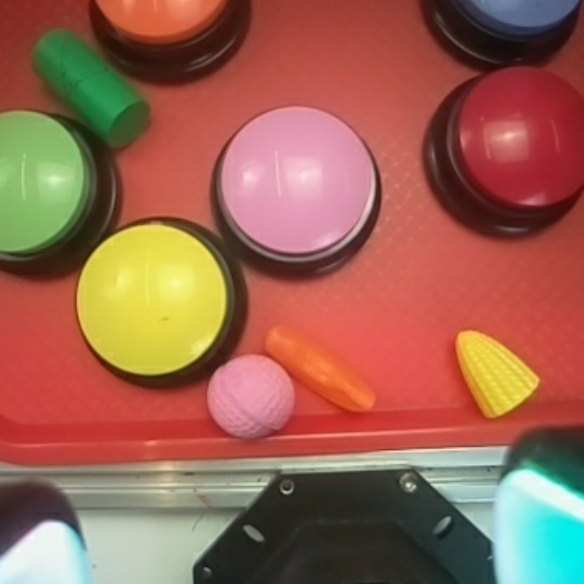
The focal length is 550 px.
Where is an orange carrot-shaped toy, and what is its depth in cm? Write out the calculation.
Location: (322, 369)
Endpoints: (269, 334), (369, 409)
Span in pixels = sqrt((369 - 269)^2 + (409 - 334)^2) = 125 px
Actual span: about 6.1 cm
Depth = focal length * actual span / span in pixels = 550 * 6.1 / 125 = 26.8 cm
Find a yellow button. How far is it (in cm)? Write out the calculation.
Location: (154, 297)
Endpoints: (109, 238), (206, 367)
Span in pixels = sqrt((206 - 109)^2 + (367 - 238)^2) = 161 px
Actual span: about 7.4 cm
Depth = focal length * actual span / span in pixels = 550 * 7.4 / 161 = 25.3 cm
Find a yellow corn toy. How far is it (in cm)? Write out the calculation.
Location: (496, 372)
Endpoints: (456, 341), (519, 404)
Span in pixels = sqrt((519 - 456)^2 + (404 - 341)^2) = 89 px
Actual span: about 4.4 cm
Depth = focal length * actual span / span in pixels = 550 * 4.4 / 89 = 27.2 cm
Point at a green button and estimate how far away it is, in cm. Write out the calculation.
Location: (24, 182)
Endpoints: (18, 110), (18, 256)
Span in pixels = 256 - 110 = 146 px
Actual span: about 6.8 cm
Depth = focal length * actual span / span in pixels = 550 * 6.8 / 146 = 25.6 cm
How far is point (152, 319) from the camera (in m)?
0.247
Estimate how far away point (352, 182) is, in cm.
25.7
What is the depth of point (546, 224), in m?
0.279
